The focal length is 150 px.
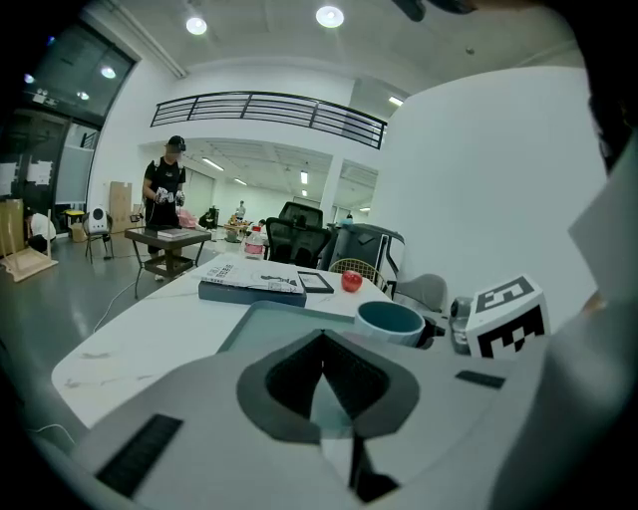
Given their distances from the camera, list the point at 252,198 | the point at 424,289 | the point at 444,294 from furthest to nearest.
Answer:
the point at 252,198, the point at 424,289, the point at 444,294

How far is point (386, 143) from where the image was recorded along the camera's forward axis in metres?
2.447

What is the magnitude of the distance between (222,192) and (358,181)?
15.196ft

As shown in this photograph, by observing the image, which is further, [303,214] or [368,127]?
[368,127]

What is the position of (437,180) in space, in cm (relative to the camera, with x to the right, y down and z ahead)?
(122.3, -79.3, 124.0)

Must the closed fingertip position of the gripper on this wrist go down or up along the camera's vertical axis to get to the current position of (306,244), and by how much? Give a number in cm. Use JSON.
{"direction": "up", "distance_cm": 15.2}

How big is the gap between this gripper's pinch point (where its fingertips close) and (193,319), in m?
0.271

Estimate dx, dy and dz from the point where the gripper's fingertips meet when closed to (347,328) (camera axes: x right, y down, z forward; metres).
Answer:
(0.054, 0.108, 0.207)

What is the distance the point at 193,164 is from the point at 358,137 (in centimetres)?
545.6

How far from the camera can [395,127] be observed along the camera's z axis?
2.139 metres

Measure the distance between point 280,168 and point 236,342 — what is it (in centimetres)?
475.5

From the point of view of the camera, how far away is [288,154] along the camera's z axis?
3.039 meters

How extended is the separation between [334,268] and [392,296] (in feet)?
2.069

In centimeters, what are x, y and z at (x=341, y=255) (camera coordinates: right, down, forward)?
(20.9, -1.1, 143.5)

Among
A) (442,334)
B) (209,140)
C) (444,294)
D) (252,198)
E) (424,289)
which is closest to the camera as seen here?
(442,334)

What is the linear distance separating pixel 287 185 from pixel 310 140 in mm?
2445

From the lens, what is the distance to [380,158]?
2574 mm

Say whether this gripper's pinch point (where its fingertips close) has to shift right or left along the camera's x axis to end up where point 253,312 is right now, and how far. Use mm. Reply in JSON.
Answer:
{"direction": "left", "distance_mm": 147}

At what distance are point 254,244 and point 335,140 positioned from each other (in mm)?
3025

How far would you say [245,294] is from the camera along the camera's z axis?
309 mm

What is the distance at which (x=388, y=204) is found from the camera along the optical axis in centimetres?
216.3

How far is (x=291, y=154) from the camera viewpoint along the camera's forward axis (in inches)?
117.89

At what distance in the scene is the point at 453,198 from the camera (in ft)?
3.429

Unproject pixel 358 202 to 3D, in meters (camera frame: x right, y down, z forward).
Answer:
(1.274, -1.784, 4.731)

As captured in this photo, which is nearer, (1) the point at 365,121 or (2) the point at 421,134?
(2) the point at 421,134

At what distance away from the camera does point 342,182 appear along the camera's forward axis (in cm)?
409.9
